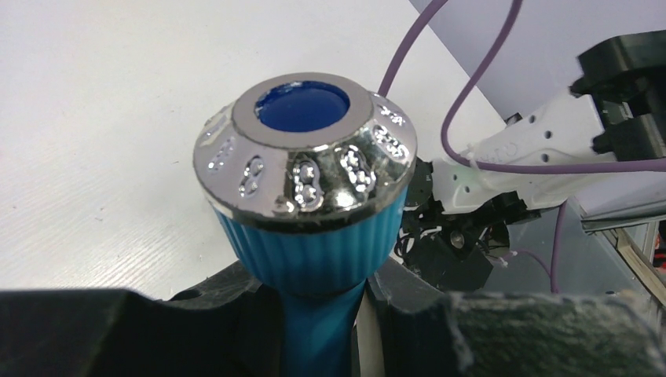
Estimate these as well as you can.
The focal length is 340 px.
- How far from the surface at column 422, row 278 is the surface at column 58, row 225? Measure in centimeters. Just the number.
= 45.5
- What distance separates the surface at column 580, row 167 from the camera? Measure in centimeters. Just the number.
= 26.4
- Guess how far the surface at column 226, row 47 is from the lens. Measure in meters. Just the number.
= 0.485
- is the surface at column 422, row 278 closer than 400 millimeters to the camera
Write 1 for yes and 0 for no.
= 0
